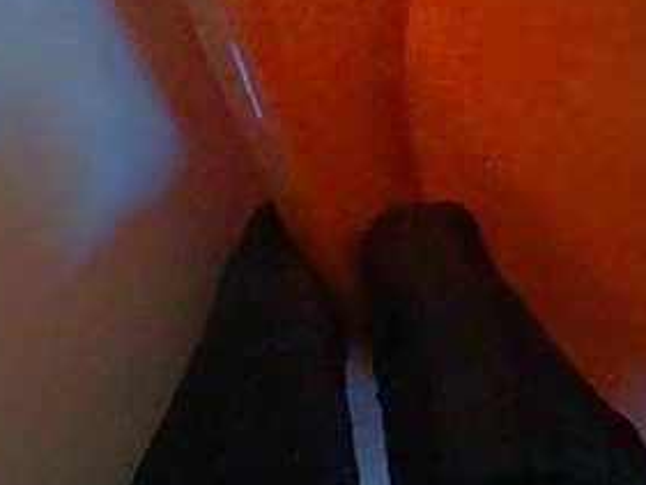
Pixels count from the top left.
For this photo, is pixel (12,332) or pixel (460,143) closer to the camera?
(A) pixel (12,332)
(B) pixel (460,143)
A
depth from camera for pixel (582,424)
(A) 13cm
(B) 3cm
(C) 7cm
C
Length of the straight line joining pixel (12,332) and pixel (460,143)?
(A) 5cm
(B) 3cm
A
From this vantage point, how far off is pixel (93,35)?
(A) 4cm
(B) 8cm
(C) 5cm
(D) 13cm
B
